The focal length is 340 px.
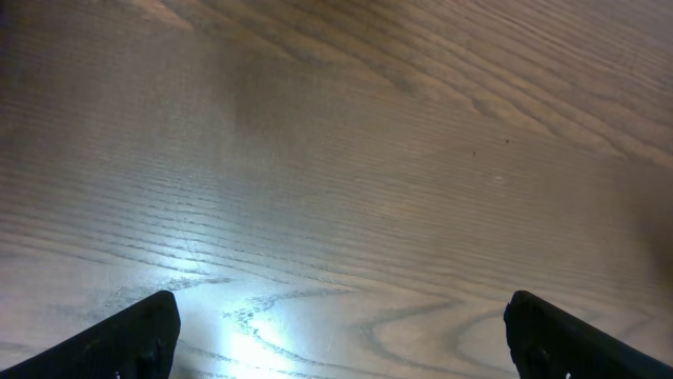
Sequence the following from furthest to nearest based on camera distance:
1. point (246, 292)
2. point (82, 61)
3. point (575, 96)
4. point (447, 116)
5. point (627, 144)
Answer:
point (627, 144), point (575, 96), point (447, 116), point (246, 292), point (82, 61)

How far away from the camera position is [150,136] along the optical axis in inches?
9.77

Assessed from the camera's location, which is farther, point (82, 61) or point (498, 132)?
point (498, 132)

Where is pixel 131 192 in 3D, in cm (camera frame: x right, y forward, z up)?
(-15.3, 25.0, -0.1)

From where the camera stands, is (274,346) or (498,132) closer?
(274,346)

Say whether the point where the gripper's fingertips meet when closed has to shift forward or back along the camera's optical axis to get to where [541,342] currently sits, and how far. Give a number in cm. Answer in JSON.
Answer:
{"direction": "back", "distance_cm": 1.8}

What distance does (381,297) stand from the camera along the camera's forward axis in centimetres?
31.6

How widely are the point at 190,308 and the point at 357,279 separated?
0.140 metres

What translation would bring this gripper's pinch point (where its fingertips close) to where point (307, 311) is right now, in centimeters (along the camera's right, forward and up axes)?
(-2.7, 20.3, -7.1)

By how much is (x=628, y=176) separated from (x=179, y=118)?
461 mm

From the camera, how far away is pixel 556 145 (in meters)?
0.346

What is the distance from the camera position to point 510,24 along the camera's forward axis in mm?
313

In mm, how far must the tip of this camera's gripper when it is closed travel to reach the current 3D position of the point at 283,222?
193

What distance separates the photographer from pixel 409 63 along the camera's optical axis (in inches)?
11.53

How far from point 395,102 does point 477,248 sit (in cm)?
16.6

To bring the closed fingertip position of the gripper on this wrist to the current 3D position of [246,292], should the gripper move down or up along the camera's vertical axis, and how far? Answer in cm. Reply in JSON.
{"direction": "down", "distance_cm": 5.0}

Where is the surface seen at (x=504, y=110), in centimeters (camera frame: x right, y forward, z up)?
(15.7, 32.4, 7.7)

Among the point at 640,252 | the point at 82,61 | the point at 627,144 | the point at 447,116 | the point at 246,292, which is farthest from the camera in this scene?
the point at 640,252

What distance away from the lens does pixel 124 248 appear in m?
0.253

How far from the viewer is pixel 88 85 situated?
234 mm

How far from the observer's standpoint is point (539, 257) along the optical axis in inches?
14.16

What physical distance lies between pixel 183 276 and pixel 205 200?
0.063 meters

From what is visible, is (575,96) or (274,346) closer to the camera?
(274,346)

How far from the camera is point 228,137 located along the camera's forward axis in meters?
0.263

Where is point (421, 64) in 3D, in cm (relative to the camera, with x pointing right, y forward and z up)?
(7.1, 29.6, 10.9)

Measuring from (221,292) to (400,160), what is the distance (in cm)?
18.7

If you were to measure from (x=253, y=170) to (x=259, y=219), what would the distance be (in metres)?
0.040
